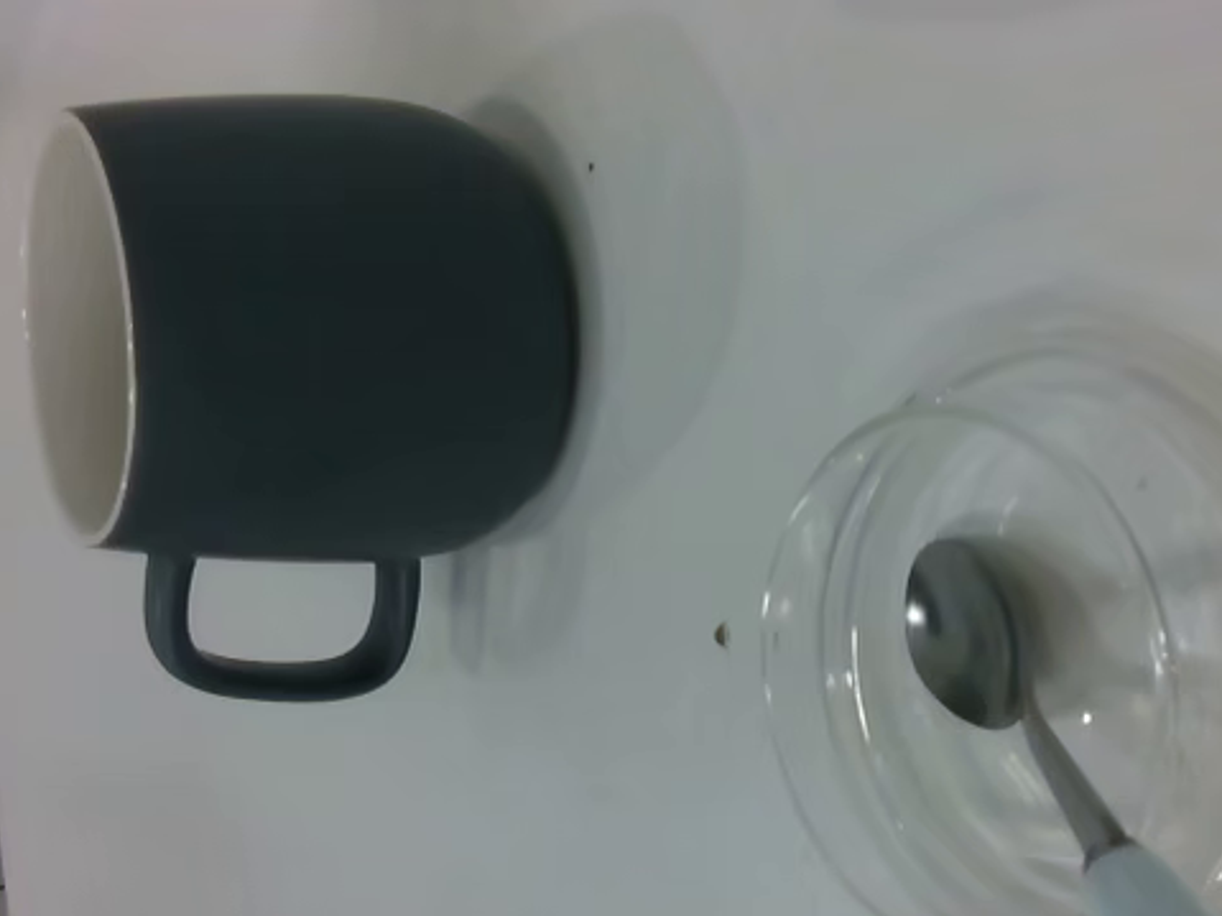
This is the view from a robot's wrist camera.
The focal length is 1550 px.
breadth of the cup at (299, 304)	11.0cm
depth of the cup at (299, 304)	27.1cm
